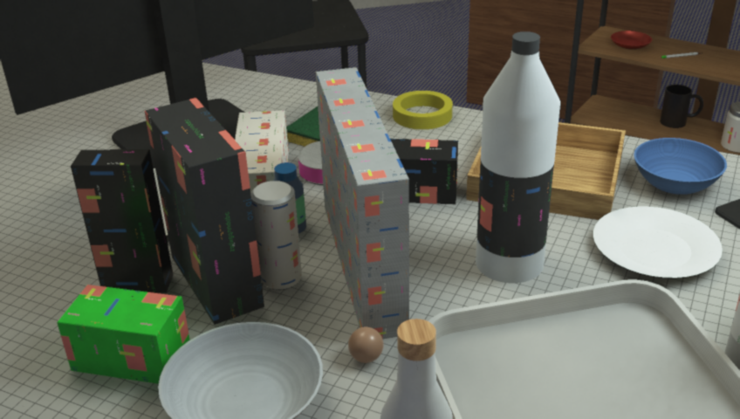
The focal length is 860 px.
(1) Compute the norm of the vector from pixel (31, 229) to the box at (123, 218).
Solution: 268 mm
(2) Tell me which of pixel (31, 229) and pixel (585, 330) is more distant from the lens.
Solution: Pixel (31, 229)
(3) How far away does the box at (123, 218) sit from the point where this was shot?
Solution: 1030 mm
